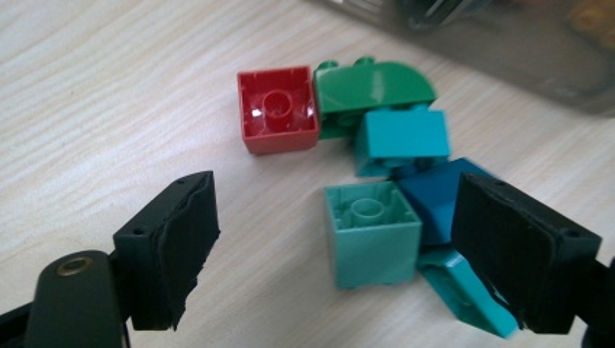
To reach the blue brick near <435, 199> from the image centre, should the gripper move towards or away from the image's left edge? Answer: away from
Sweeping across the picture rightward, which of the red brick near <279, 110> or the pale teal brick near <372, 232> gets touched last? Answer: the pale teal brick
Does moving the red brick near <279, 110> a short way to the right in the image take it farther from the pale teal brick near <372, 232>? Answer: no
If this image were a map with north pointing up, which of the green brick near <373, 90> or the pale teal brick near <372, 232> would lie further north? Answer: the green brick
